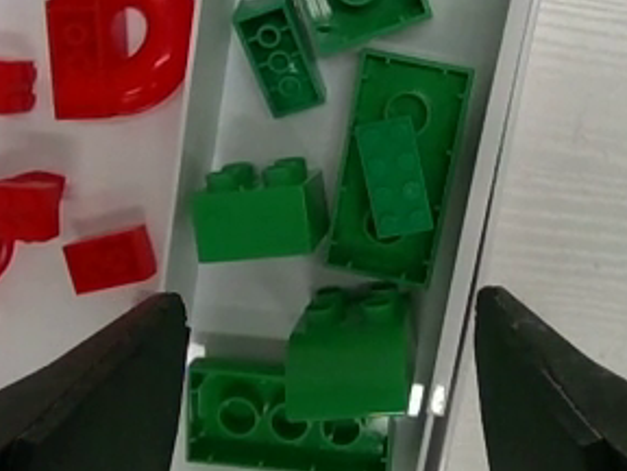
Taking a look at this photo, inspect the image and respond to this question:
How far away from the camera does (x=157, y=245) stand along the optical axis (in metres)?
0.273

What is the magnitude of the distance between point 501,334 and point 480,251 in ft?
0.342

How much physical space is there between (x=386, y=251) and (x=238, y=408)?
0.227 ft

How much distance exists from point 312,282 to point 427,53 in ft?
0.254

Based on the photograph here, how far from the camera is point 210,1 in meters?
0.232

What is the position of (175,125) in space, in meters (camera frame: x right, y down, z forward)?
(-0.042, -0.034, 0.263)

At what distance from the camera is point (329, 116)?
254 mm

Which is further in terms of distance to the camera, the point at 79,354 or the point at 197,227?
the point at 197,227

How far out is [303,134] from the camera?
10.12 inches

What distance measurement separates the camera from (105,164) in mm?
269

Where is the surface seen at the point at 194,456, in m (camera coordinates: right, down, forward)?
(-0.037, 0.068, 0.272)

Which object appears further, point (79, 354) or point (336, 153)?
point (336, 153)

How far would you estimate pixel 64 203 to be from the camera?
27.4 centimetres

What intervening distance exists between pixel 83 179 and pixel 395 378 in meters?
0.118

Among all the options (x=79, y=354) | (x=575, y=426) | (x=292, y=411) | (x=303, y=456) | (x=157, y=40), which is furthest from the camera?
(x=303, y=456)

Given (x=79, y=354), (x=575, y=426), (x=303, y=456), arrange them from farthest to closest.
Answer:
(x=303, y=456), (x=79, y=354), (x=575, y=426)

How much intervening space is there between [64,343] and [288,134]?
0.102 meters

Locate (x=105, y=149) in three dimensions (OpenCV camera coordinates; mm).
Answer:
(-64, -27, 268)

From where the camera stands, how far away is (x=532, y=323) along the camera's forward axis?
0.394 ft

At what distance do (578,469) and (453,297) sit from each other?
14.2 centimetres

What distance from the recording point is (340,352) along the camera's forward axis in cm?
22.8

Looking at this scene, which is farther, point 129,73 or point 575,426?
point 129,73

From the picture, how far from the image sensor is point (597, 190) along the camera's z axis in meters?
0.256
